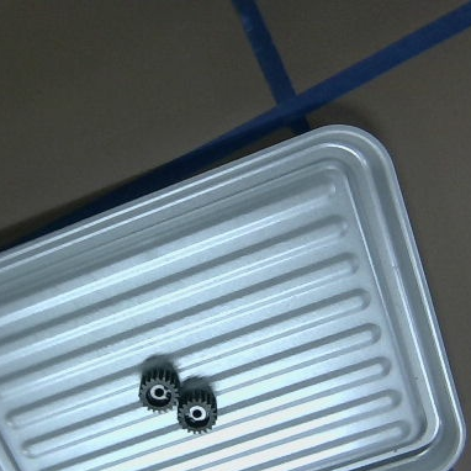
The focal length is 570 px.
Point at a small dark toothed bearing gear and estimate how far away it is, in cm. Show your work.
Pixel: (196, 400)
Endpoints: (197, 379), (197, 432)
Size in the image = 432 - 379 = 53 px
Actual size ≈ 2.8 cm
Distance = focal length * actual size / size in the image = 570 * 2.8 / 53 = 30.1 cm
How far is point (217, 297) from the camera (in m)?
0.295
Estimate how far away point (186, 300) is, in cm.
29.6
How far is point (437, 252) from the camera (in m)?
0.290
